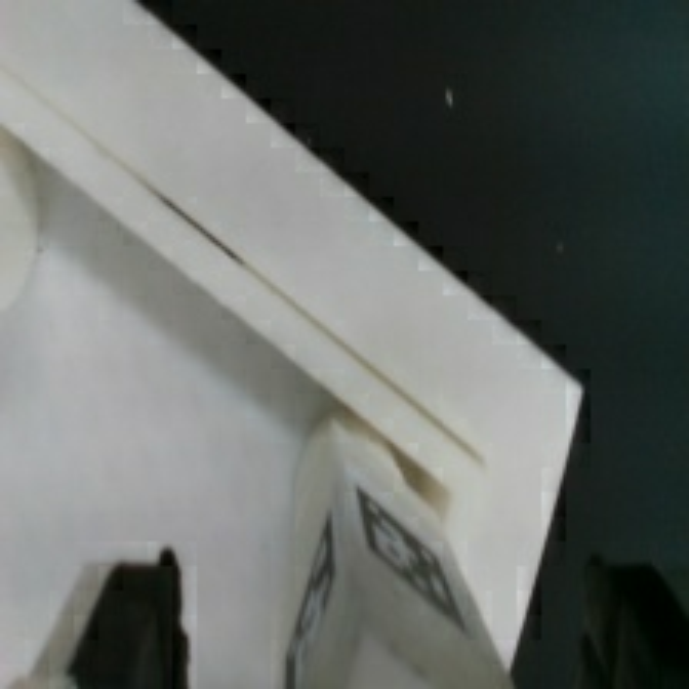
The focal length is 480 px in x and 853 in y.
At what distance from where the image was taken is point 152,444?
0.143 metres

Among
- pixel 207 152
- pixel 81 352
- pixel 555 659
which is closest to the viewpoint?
pixel 207 152

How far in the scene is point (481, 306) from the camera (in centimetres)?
12.2

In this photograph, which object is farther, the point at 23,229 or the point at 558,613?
the point at 558,613

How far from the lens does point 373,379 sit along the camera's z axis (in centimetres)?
12.0

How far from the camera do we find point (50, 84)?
109 mm

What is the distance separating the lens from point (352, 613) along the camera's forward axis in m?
0.069

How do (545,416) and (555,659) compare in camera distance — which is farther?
(555,659)

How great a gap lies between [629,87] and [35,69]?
0.535 feet

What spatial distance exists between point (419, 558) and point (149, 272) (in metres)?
0.091

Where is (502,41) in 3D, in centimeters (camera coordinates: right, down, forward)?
(4.6, -5.0, 14.7)

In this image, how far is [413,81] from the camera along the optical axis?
14.5 cm

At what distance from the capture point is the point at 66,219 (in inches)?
5.35

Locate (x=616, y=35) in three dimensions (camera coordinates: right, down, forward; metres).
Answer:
(0.082, -0.053, 0.150)

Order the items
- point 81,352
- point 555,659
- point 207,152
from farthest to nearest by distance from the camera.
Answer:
point 555,659
point 81,352
point 207,152

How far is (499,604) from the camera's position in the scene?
128mm

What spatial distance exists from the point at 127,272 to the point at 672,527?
179 mm

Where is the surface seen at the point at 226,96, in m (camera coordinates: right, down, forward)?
(-0.029, -0.032, 0.113)

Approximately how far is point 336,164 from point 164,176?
5.1cm

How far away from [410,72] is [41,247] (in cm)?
10.9

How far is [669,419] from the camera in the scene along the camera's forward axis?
0.160m

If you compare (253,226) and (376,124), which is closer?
(253,226)
